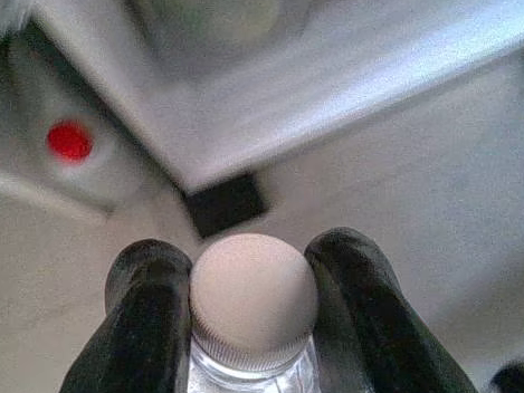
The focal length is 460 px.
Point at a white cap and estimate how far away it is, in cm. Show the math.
Location: (249, 300)
Opposite edges: (253, 233), (253, 370)
Span in the image = 370 - 233 = 137 px
Physical span ≈ 2.7 cm
Distance = focal length · physical span / span in the image = 460 · 2.7 / 137 = 9.1 cm
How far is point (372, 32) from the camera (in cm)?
60.7
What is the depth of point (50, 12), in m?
0.23
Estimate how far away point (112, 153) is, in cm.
56.8
